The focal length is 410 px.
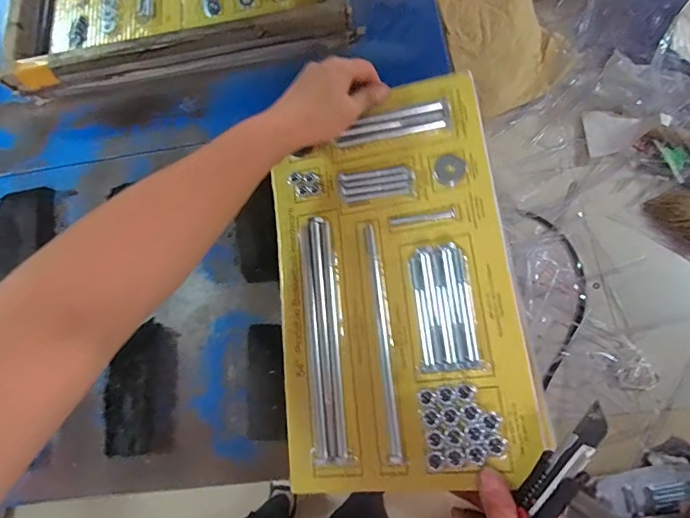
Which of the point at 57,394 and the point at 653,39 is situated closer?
the point at 57,394

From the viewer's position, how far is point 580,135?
153.6cm

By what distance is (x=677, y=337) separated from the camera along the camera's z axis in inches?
50.35

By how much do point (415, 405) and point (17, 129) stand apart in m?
0.681

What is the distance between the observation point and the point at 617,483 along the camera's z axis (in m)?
0.980

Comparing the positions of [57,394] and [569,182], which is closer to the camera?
[57,394]

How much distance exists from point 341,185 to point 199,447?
323 mm

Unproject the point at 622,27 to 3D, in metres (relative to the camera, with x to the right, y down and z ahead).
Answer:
(1.117, -0.929, 1.635)

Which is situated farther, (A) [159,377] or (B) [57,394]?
(A) [159,377]

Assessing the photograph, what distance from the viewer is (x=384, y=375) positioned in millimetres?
379

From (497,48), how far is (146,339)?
164.3cm

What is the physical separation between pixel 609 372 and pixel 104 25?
1.522 meters

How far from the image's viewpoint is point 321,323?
419 millimetres

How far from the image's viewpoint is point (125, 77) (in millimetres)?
586

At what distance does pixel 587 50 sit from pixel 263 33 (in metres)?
1.649

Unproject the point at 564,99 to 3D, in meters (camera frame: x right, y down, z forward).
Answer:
(0.853, -0.621, 1.589)

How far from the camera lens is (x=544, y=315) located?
4.325ft

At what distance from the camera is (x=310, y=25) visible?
0.533 metres

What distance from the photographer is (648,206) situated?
1.447 metres

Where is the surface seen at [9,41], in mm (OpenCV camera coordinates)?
(-473, -307, 588)

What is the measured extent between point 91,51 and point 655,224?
1.682 meters

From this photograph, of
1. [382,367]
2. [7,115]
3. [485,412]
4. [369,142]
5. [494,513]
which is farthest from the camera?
[7,115]

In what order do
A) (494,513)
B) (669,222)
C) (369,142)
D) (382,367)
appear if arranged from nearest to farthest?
(494,513), (382,367), (369,142), (669,222)
